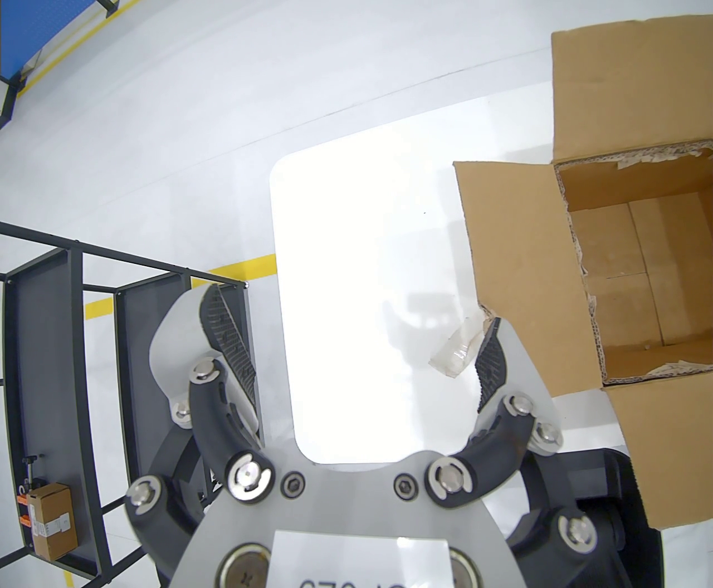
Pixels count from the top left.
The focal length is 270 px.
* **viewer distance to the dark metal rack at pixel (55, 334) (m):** 0.609
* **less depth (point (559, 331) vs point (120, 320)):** point (559, 331)
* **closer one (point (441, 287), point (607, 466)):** point (441, 287)
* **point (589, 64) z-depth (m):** 0.214
